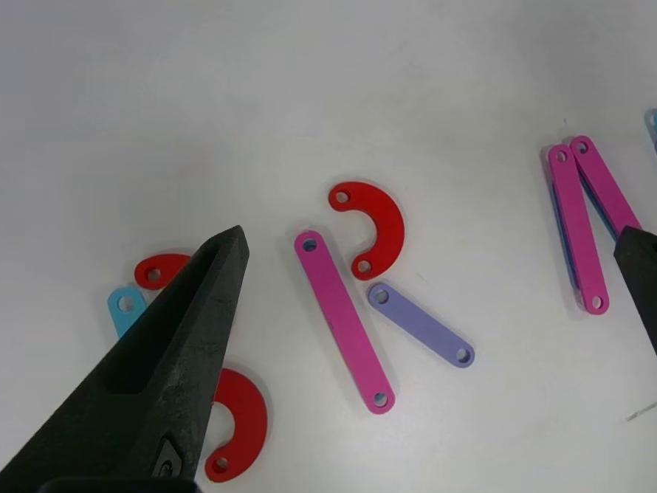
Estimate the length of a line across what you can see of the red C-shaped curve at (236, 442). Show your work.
Actual span ≈ 6.3 cm
Endpoints: (231, 479), (245, 377)
Span in the image = √((245 - 231)² + (479 - 377)²) = 103 px
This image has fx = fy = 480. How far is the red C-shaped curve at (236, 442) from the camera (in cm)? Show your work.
Depth = focal length · actual span / span in the image = 480 · 6.3 / 103 = 29.4 cm
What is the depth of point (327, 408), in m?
0.32
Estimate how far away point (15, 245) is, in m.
0.29
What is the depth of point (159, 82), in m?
0.32
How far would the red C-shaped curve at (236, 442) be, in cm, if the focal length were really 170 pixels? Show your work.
Depth = focal length · actual span / span in the image = 170 · 6.3 / 103 = 10.4 cm
